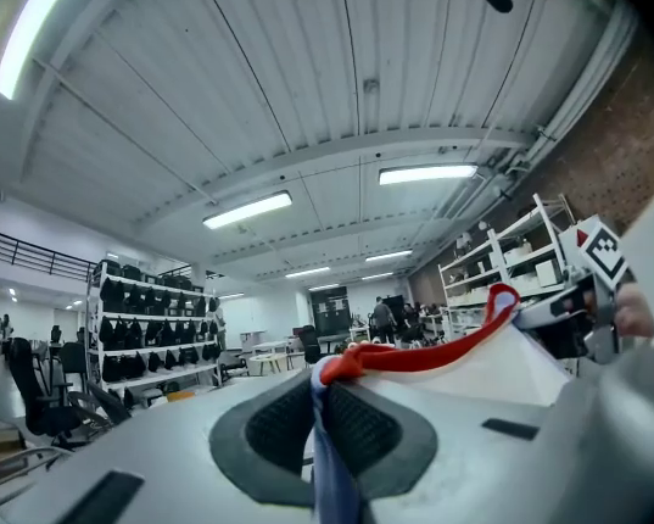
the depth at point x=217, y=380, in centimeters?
282.4

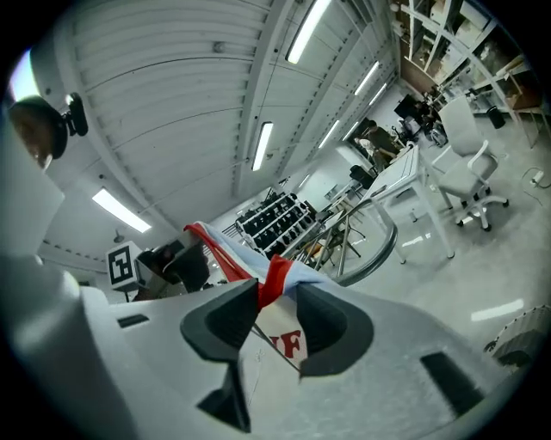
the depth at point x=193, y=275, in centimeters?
20.6

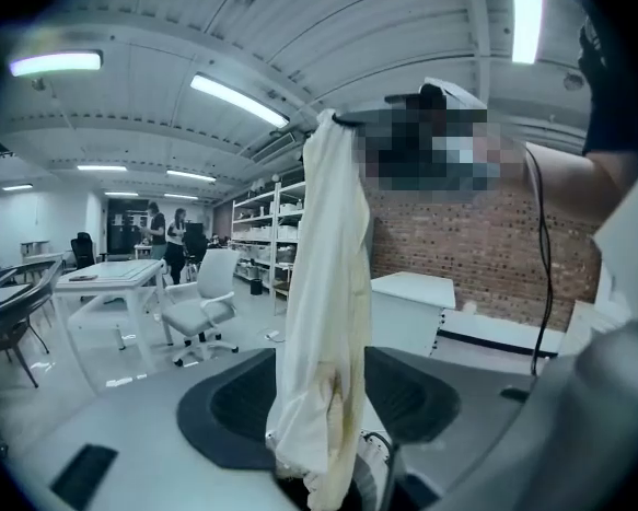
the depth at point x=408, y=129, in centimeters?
13.6

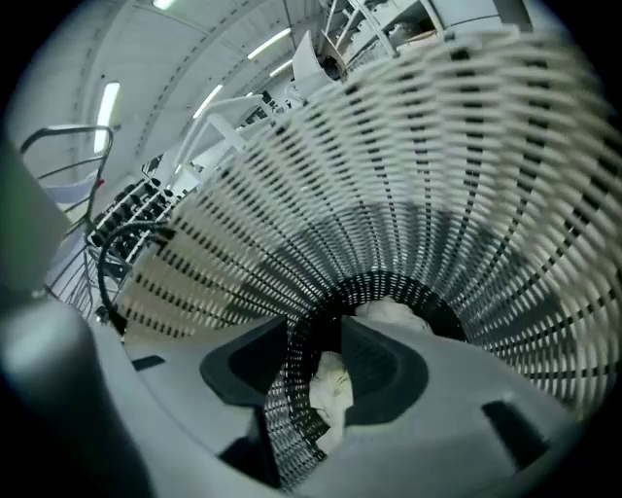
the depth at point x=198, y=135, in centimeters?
64.7

